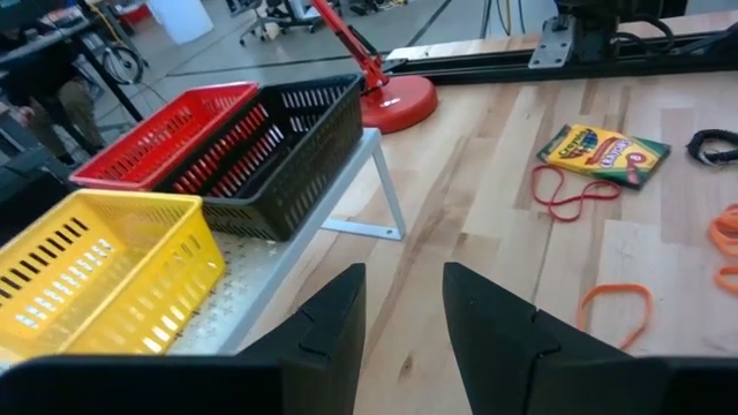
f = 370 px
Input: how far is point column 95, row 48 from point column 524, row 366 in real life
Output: 3.947 m
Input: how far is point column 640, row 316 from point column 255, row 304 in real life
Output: 0.287 m
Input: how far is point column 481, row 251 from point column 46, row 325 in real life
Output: 0.365 m
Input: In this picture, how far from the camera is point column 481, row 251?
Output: 0.377 m
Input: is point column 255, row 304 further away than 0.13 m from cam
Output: yes
